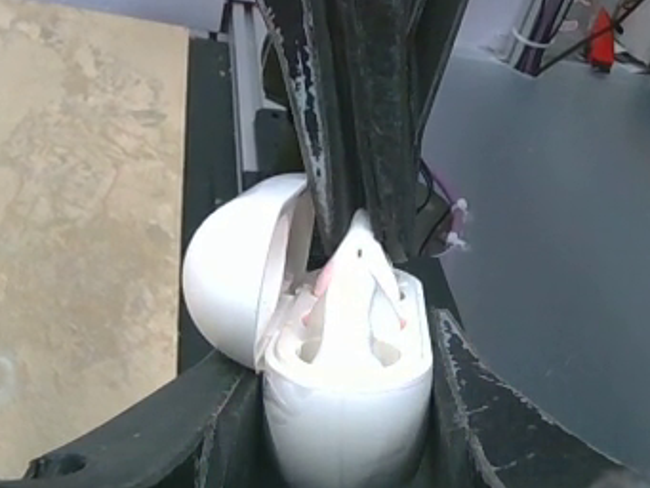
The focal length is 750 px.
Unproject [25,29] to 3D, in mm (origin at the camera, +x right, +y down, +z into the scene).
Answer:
(-231, -167, 589)

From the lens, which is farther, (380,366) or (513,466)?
(380,366)

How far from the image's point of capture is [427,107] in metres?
0.153

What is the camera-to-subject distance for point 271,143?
0.536 m

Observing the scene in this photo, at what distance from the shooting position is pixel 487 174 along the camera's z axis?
1.879 ft

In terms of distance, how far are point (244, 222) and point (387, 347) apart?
2.8 cm

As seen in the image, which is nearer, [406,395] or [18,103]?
[406,395]

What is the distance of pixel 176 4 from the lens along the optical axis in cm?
69.0

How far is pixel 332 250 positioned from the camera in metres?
0.135

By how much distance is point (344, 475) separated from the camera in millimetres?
101

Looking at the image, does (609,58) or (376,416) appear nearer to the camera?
(376,416)

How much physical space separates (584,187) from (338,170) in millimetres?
508

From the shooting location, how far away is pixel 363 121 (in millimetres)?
129

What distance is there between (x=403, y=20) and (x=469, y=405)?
0.065 m

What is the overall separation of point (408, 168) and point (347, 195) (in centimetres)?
1.2

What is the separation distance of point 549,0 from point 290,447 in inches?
27.31

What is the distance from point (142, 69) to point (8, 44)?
0.096 meters

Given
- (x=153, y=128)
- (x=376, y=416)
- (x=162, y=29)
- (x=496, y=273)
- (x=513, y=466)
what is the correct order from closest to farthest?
(x=513, y=466) → (x=376, y=416) → (x=496, y=273) → (x=153, y=128) → (x=162, y=29)

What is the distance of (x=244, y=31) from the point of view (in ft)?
2.193

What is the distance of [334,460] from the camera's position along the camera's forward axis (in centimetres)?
10.0

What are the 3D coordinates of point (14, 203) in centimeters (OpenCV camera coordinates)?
(-17.8, -2.4, 44.4)

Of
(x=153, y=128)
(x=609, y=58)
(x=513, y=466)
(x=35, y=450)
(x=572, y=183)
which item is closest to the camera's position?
(x=513, y=466)

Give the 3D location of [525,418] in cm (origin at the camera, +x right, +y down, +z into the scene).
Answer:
(2.4, 2.1, 8.9)
